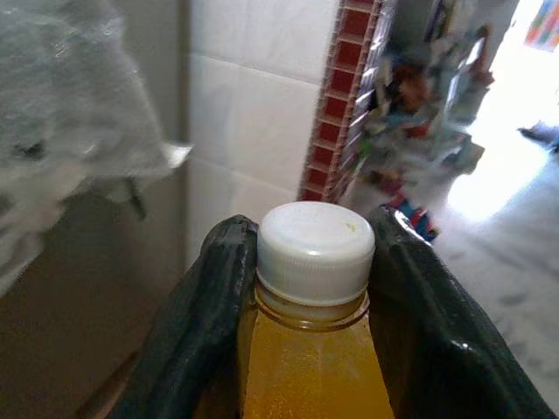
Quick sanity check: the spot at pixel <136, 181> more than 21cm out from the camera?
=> Yes.
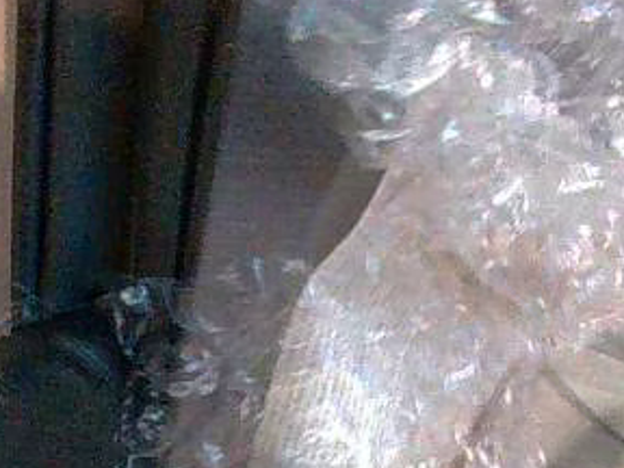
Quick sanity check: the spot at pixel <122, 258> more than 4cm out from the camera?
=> Yes.
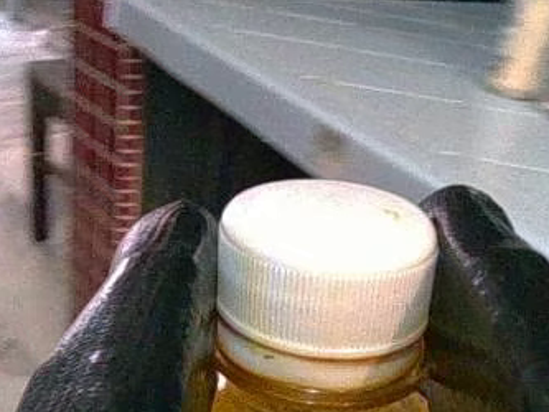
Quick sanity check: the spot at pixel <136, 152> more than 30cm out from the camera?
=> Yes.
